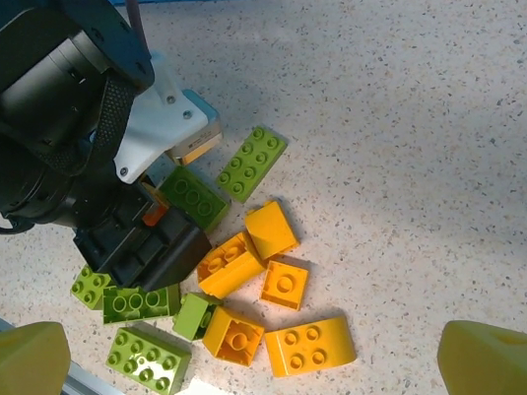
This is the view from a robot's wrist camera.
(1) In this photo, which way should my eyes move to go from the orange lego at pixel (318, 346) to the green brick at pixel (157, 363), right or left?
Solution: left
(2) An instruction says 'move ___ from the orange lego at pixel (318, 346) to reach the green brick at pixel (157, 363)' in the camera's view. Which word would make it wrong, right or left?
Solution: right
